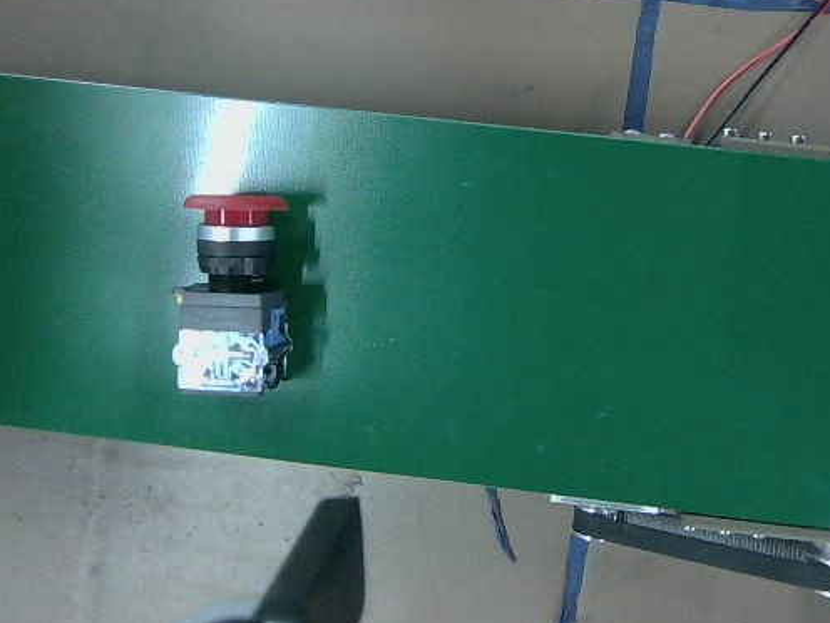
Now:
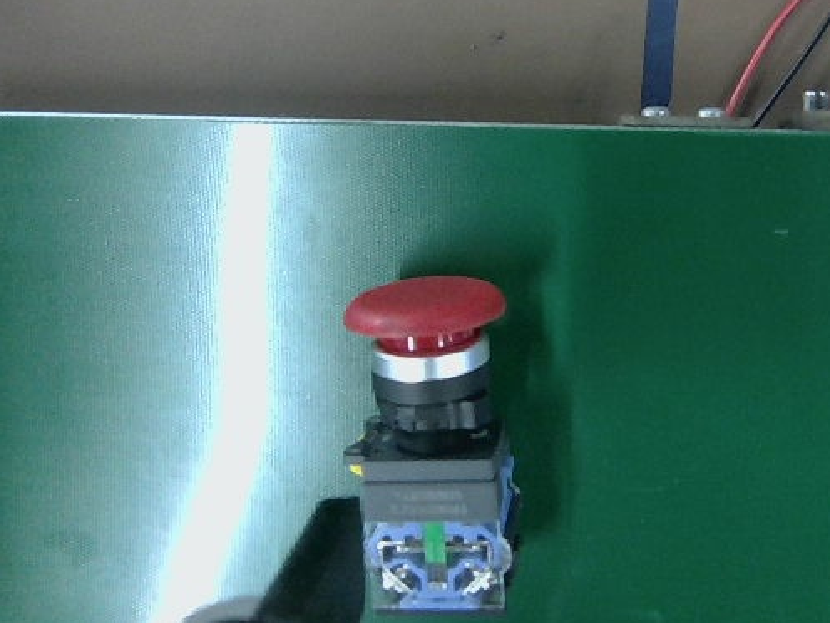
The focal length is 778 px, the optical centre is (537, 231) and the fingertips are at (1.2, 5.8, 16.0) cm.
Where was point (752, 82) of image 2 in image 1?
[696, 131]
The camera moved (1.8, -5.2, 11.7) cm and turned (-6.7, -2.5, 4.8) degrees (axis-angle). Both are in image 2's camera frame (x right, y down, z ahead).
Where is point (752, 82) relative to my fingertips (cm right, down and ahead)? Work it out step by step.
Same point in image 1: (696, 131)
Lens distortion: small
With the camera's turn undone = (696, 131) rotated by (6.7, 2.5, -4.8) degrees = (723, 20)
Parallax in y = 20 - 82 = -62 px
Pixels from centre = 20 - 231 = -211 px
Depth = (focal length · move down - pixels from centre · move ahead) / parallax = (778 · (-5.2) - (-211) · 11.7) / (-62) = (-4045.6 - (-2468.7)) / (-62) = -1576.9 / (-62) = 25.4 cm
Right of the camera = (x - centre x) · depth / focal length = (752 - 537) · 25.4 / 778 = 7.0 cm
Down from the camera = (y - centre y) · depth / focal length = (82 - 231) · 25.4 / 778 = -4.9 cm
From the fingertips = (right, down, depth) - fingertips = (7.0, -4.9, 25.4) - (1.2, 5.8, 16.0) = (5.8, -10.7, 9.4) cm
Between the fingers? no
